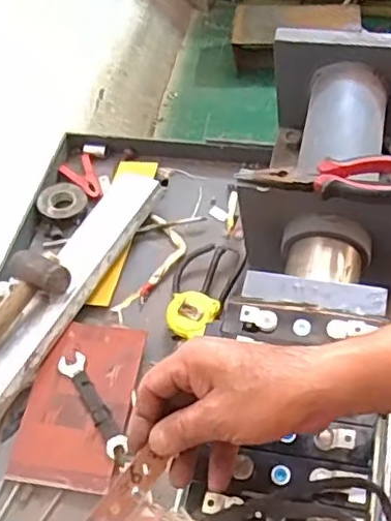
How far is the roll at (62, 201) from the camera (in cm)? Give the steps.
Edge pixels: (36, 201), (88, 201)
True size across the line of sight ≈ 8.4 cm
Size in the image = 88 - 36 = 52 px
Focal length ≈ 610 px
Depth = focal length * true size / size in the image = 610 * 8.4 / 52 = 98.5 cm
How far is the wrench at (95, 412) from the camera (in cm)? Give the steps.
Edge pixels: (64, 356), (125, 463)
True size across the line of sight ≈ 15.9 cm
Size in the image = sqrt((125 - 64)^2 + (463 - 356)^2) = 123 px
Depth = focal length * true size / size in the image = 610 * 15.9 / 123 = 78.9 cm
